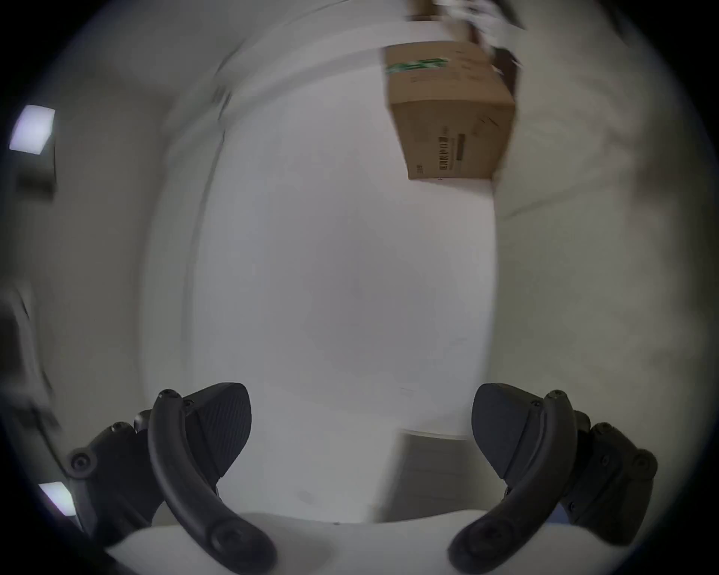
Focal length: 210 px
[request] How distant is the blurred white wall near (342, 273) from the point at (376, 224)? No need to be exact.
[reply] around 14 inches
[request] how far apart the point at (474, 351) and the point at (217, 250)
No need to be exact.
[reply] around 85 inches
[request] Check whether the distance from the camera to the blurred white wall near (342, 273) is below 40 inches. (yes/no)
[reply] no
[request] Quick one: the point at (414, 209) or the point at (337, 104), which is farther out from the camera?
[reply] the point at (337, 104)
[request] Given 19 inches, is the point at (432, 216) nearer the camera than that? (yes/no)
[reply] no
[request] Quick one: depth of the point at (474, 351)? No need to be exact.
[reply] around 40 inches
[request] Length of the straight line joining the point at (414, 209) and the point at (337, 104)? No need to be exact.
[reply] around 49 inches
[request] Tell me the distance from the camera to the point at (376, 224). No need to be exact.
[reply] around 48 inches
